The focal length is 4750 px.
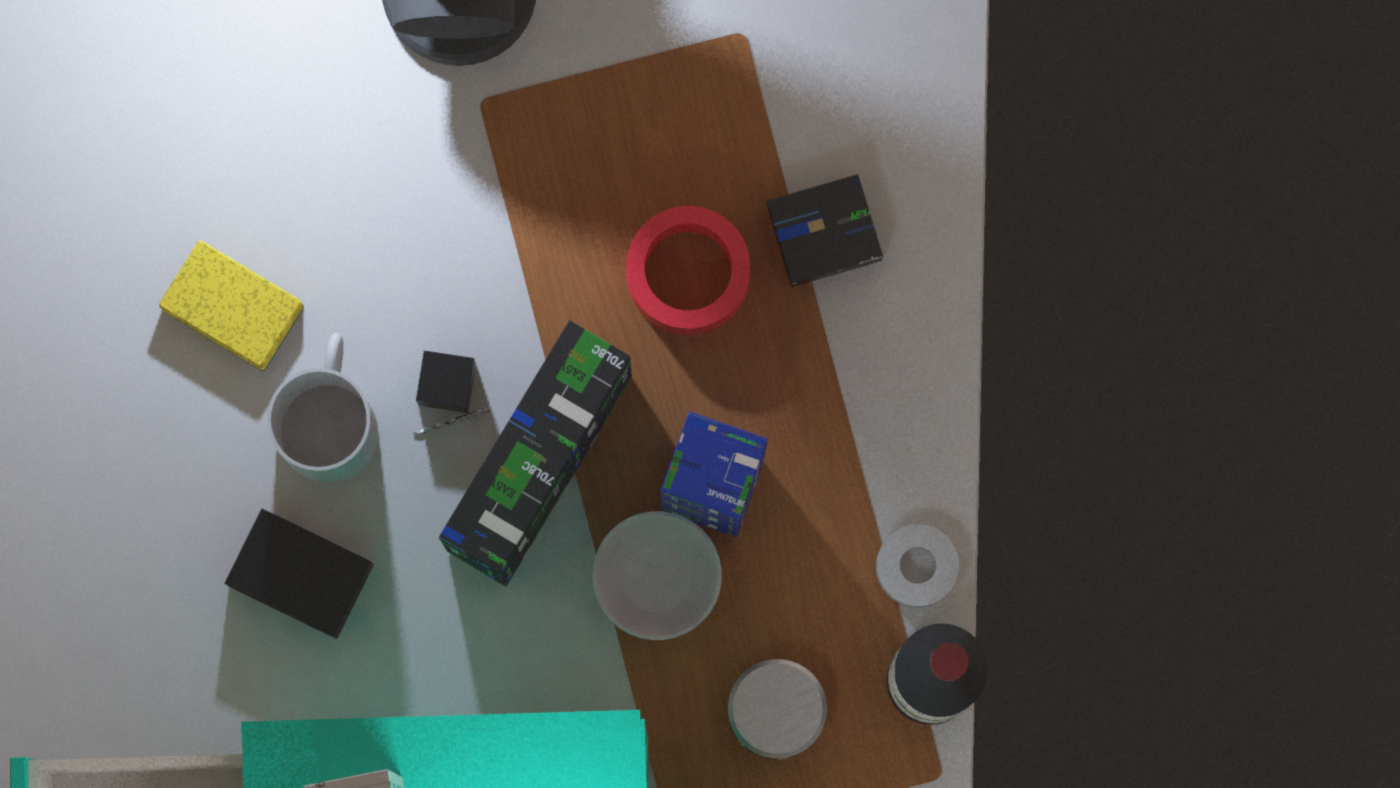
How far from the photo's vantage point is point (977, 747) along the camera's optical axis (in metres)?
4.778

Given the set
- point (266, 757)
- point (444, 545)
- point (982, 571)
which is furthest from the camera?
point (982, 571)

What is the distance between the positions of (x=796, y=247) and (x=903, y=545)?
0.275 m

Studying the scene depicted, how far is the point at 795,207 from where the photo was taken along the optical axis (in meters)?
4.124

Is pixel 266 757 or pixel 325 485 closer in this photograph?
pixel 266 757

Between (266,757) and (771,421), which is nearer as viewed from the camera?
(266,757)

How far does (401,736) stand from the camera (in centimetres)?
371.6

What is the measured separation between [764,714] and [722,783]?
77 millimetres

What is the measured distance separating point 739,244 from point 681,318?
82 mm

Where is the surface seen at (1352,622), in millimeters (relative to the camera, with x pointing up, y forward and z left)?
(-231, 4794, -659)

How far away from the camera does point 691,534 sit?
4.094m

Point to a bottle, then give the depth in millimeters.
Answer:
(937, 674), 3806 millimeters

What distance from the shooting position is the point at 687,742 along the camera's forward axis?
409.9cm

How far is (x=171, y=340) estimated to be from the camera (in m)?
4.138

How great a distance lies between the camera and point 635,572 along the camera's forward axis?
411.1cm

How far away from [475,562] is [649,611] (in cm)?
18.4

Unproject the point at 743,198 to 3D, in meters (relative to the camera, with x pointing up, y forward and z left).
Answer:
(0.171, 4.152, -0.038)

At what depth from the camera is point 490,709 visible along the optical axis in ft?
13.462
